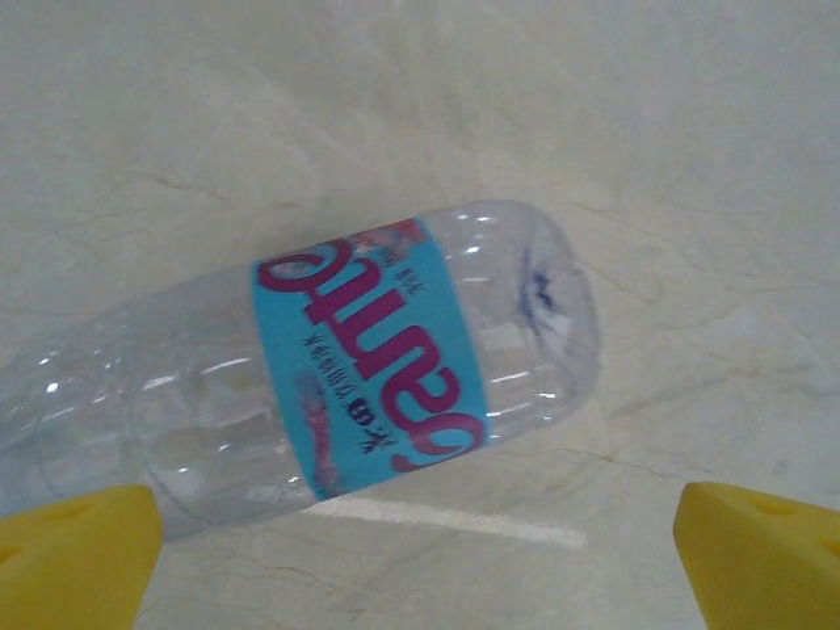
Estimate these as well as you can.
Query: Is the bottle located at (240, 393) less than 30 millimetres from where the fingers end? Write 1 for yes and 0 for no.
Result: 0
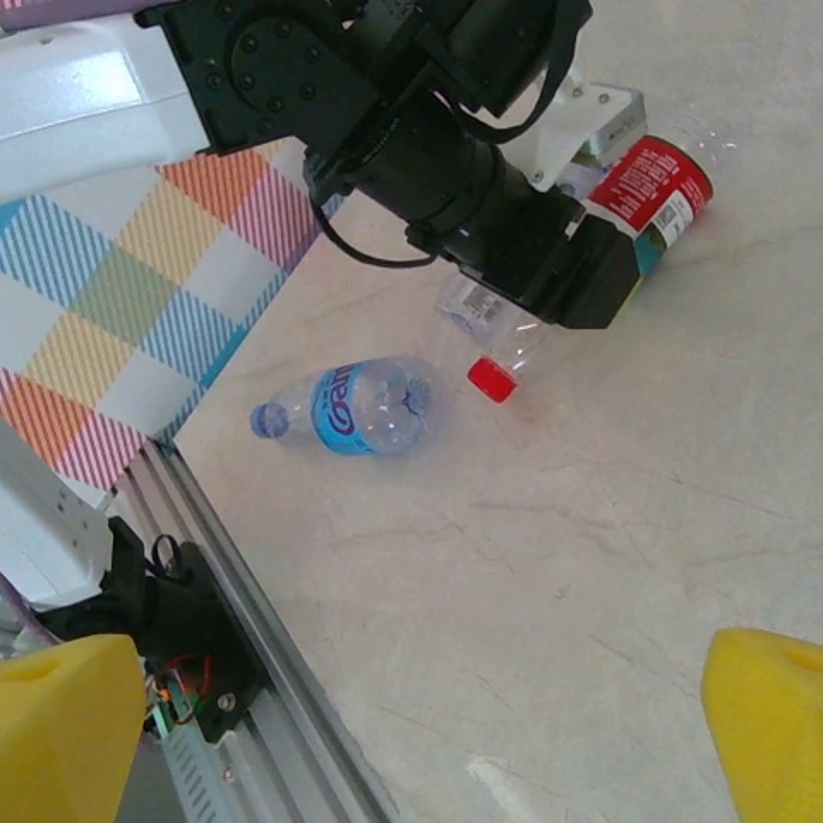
Query: Is the bottle located at (371, 407) less than 930 millimetres from where the fingers end? Write 1 for yes and 0 for no.
Result: 1
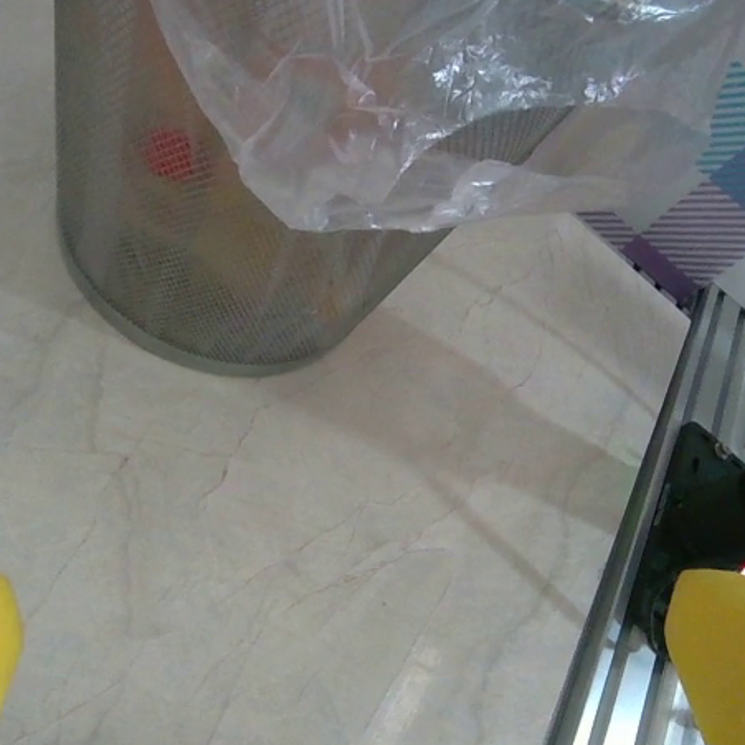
Query: Is the bin located at (179, 256) less than 400 millimetres from where the fingers end? Write 1 for yes and 0 for no.
Result: 1
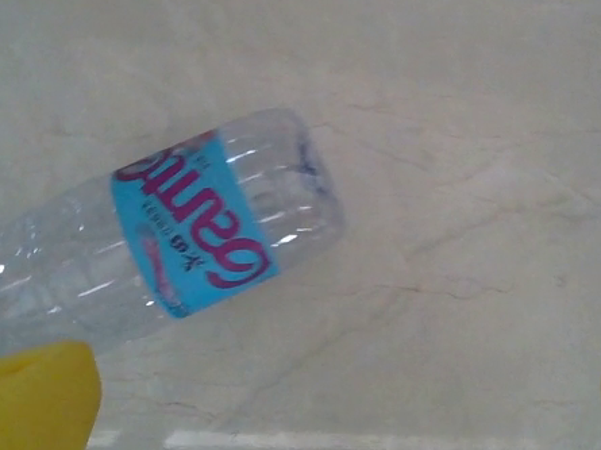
Query: Is the bottle located at (147, 243) less than 60 millimetres from where the fingers end? Write 1 for yes and 0 for no.
Result: 0
